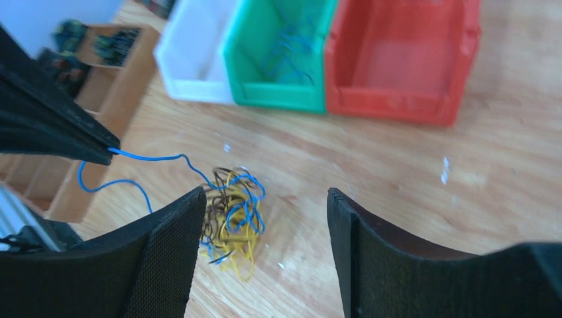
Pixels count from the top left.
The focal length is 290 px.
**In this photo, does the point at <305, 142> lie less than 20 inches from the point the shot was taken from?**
yes

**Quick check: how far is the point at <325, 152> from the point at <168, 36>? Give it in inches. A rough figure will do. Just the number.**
10

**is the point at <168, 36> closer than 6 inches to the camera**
no

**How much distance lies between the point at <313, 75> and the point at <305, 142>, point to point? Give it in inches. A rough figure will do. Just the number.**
3

